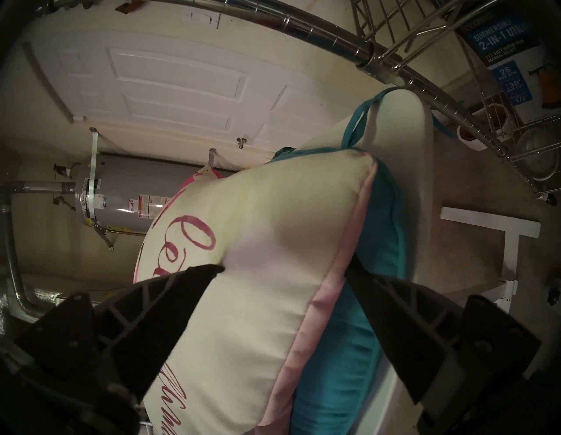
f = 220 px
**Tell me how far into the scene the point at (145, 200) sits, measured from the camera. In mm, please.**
about 1588 millimetres

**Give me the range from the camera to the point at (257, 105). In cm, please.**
about 111.6 centimetres

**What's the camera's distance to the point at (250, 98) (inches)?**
about 41.6 inches

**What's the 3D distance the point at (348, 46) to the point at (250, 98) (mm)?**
about 992 millimetres

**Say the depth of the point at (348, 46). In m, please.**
about 0.183 metres

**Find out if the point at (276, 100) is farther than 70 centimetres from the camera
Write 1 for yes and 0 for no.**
1

